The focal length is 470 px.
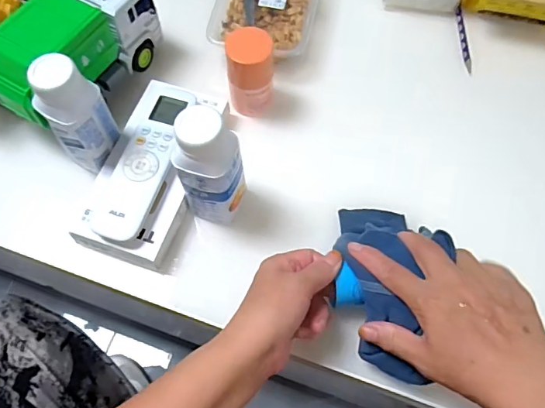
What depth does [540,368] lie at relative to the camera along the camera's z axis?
0.957ft

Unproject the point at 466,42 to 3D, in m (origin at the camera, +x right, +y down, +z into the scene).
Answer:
(0.228, -0.191, 0.561)

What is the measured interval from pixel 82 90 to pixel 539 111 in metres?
0.475

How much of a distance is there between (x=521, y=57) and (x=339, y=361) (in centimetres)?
40.8

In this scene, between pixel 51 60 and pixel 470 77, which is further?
pixel 470 77

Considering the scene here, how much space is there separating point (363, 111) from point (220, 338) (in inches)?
13.66

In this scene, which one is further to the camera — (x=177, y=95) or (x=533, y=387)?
(x=177, y=95)

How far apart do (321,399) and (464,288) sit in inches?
20.12

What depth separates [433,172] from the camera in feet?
1.828

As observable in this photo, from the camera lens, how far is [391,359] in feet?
1.255

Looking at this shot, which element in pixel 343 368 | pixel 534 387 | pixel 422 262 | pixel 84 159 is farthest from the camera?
pixel 84 159

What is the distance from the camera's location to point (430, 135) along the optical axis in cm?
55.7

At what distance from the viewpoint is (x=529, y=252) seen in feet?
1.657

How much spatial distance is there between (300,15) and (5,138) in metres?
0.364

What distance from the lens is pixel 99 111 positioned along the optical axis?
0.425 meters

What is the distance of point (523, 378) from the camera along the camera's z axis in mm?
290

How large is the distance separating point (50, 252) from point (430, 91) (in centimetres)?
47.6

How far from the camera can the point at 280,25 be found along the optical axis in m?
0.537

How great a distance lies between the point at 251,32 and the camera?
0.454 meters

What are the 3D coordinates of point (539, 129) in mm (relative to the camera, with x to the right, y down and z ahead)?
(288, -81, 519)

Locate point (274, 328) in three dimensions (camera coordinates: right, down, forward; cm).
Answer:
(0.1, 8.9, 33.4)

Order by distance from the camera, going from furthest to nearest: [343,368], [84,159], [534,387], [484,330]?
1. [84,159]
2. [343,368]
3. [484,330]
4. [534,387]
